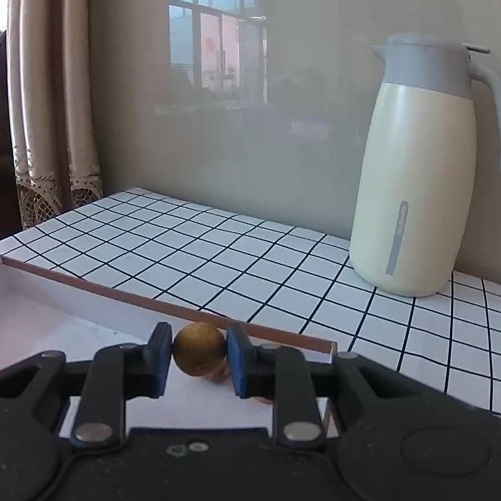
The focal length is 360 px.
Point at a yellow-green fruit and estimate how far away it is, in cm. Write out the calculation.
Pixel: (198, 350)
Edges: (199, 322), (199, 376)
Size in the image = 376 − 322 = 54 px
Real size ≈ 2.1 cm
Distance = focal length × real size ÷ size in the image = 360 × 2.1 ÷ 54 = 14.0 cm
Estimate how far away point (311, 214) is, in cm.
50.6
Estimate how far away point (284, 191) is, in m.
0.519
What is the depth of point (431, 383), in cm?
23.1
